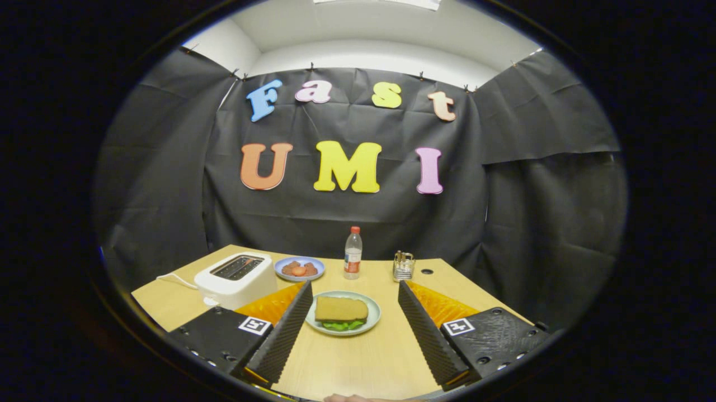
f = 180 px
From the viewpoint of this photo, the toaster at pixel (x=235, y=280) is 24.5 cm away.
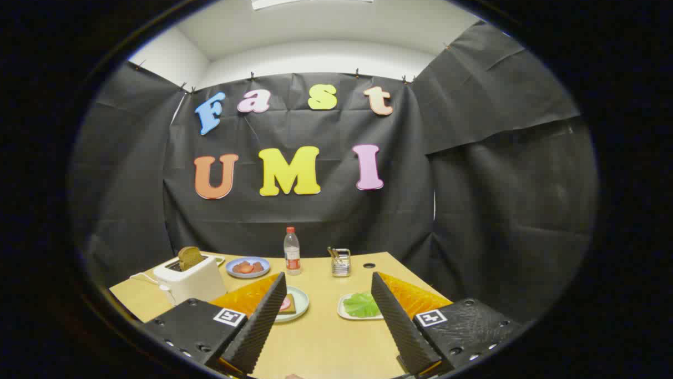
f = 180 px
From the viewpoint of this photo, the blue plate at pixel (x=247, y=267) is 63.0 cm away.
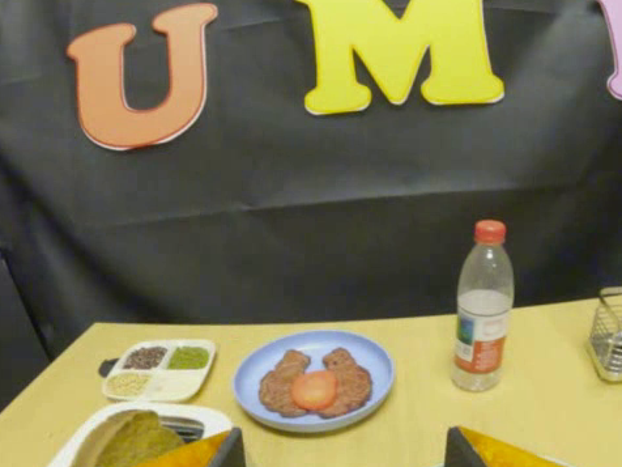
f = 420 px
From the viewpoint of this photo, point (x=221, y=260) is 80.4 cm away.
